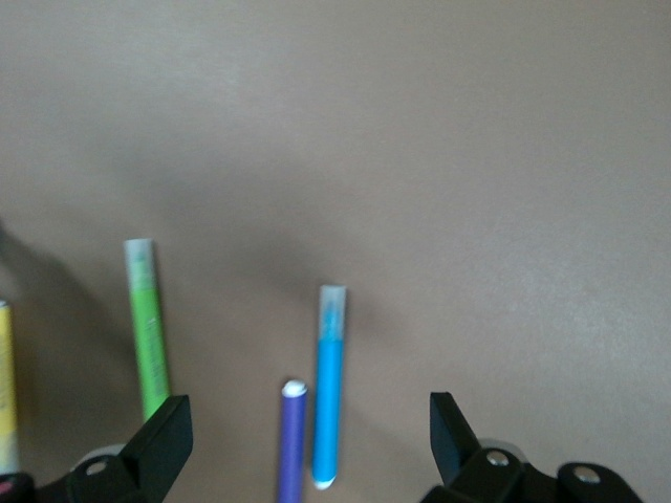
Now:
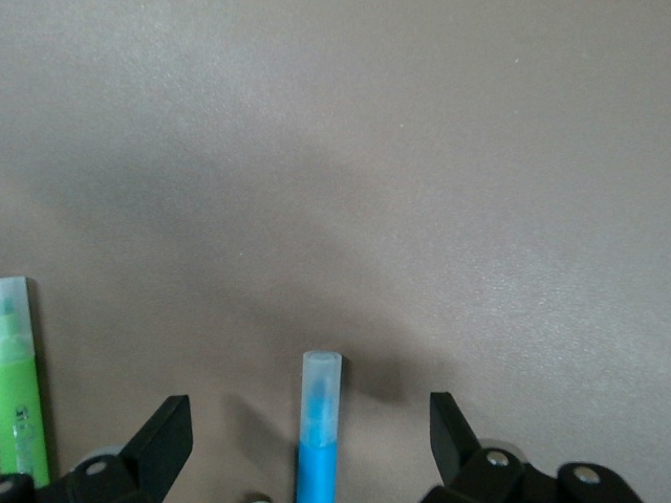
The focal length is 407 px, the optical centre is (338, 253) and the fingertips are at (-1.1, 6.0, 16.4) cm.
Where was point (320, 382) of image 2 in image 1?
[331, 302]
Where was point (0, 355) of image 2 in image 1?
[138, 286]
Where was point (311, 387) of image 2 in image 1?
[326, 304]
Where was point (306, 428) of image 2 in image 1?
[323, 330]
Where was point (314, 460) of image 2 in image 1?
[326, 350]
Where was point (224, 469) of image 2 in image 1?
[271, 359]
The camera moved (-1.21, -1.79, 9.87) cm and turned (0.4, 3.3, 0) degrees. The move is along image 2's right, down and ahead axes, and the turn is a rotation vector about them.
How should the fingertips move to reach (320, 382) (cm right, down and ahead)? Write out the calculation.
Same point in image 1: (331, 302)
Lens distortion: small
Without the rotation = (331, 302) rotated by (-0.4, -3.3, 0) degrees = (307, 305)
Disparity in y = 305 − 382 = -77 px
Pixels from centre = 305 − 253 = 52 px
Depth = (focal length × move down − pixels from centre × move ahead) / disparity = (407 × (-1.79) − 52 × 9.87) / (-77) = (-728.53 − 513.24) / (-77) = -1241.77 / (-77) = 16.1 cm
Right of the camera = (x − centre x) × depth / focal length = (320 − 338) × 16.1 / 407 = -0.7 cm
Down from the camera = (y − centre y) × depth / focal length = (382 − 253) × 16.1 / 407 = 5.1 cm
From the fingertips = (right, down, depth) − fingertips = (-0.7, 5.1, 16.1) − (-1.1, 6.0, 16.4) = (0.4, -0.9, -0.3) cm
Is that point where the fingertips would close? yes
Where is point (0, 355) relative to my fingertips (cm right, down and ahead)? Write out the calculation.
Same point in image 1: (138, 286)
Lens distortion: small
Without the rotation = (138, 286) rotated by (-0.4, -3.3, 0) degrees = (108, 290)
Disparity in x = 108 − 0 = 108 px
Pixels from centre = 108 − 338 = -230 px
Depth = (focal length × move right − pixels from centre × move ahead) / disparity = (407 × (-1.21) − (-230) × 9.87) / 108 = (-492.47 − (-2270.1)) / 108 = 1777.63 / 108 = 16.5 cm
Right of the camera = (x − centre x) × depth / focal length = (0 − 338) × 16.5 / 407 = -13.7 cm
Down from the camera = (y − centre y) × depth / focal length = (355 − 253) × 16.5 / 407 = 4.1 cm
From the fingertips = (right, down, depth) − fingertips = (-13.7, 4.1, 16.5) − (-1.1, 6.0, 16.4) = (-12.6, -1.9, 0.1) cm
Is that point where the fingertips would close? no
